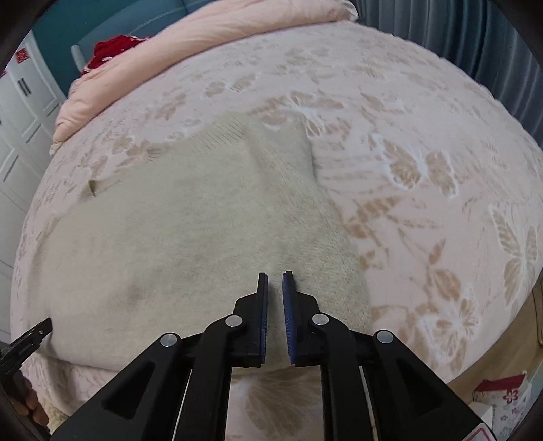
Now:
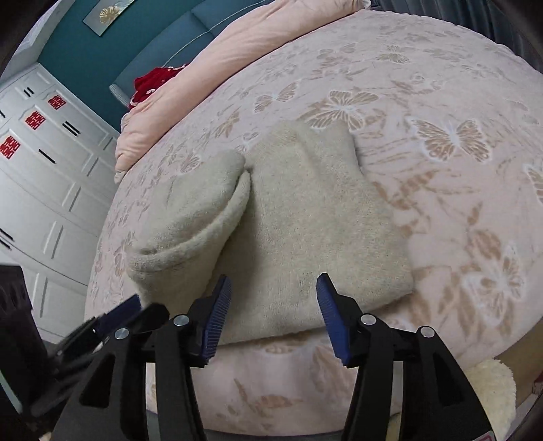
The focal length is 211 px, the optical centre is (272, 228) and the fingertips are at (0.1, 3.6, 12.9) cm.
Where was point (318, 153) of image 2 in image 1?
[270, 158]
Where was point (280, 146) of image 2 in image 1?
[222, 140]
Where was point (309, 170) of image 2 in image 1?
[252, 175]
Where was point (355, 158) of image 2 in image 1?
[311, 169]
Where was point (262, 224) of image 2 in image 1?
[187, 238]
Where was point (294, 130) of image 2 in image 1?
[243, 124]
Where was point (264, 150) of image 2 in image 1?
[203, 142]
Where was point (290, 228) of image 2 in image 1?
[223, 246]
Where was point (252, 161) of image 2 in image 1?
[187, 154]
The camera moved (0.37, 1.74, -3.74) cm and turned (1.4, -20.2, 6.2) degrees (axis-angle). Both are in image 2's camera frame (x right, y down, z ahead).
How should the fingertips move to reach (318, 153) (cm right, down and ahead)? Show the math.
Match in image 1: (270, 158)
Lens distortion: too large to triangulate
Depth by eye ≈ 20.0 cm
Right of the camera ≈ 4.6 cm
Down from the camera ≈ -7.5 cm
From the fingertips = (right, down, depth) − fingertips = (4.6, -7.5, 20.0) − (0.1, 3.6, 12.9) = (4.5, -11.1, 7.1) cm
Between the fingers? no
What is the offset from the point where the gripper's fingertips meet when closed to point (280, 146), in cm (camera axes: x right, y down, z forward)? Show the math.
Match in image 1: (222, 140)
Lens distortion: too large to triangulate
Depth by eye ≈ 25.1 cm
Right of the camera ≈ 0.9 cm
Down from the camera ≈ -10.3 cm
From the fingertips = (right, down, depth) − fingertips = (0.9, -10.3, 25.1) − (0.1, 3.6, 12.9) = (0.8, -13.9, 12.2) cm
Between the fingers? no
